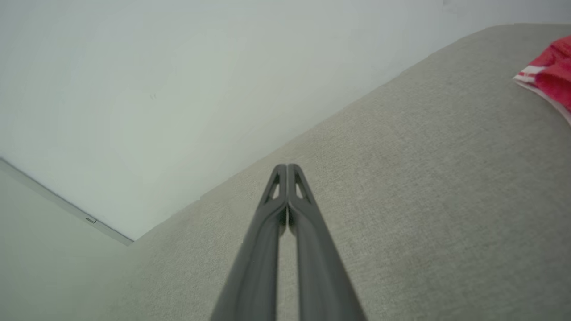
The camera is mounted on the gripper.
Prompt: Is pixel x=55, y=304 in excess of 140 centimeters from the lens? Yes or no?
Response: No.

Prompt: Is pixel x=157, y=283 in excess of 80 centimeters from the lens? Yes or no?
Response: No.

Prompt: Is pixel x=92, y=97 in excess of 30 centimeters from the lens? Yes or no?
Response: Yes.

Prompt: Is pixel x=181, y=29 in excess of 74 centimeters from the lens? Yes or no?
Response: No.

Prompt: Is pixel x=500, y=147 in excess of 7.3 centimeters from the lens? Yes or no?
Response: Yes.

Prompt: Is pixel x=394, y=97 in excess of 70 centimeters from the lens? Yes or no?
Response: No.

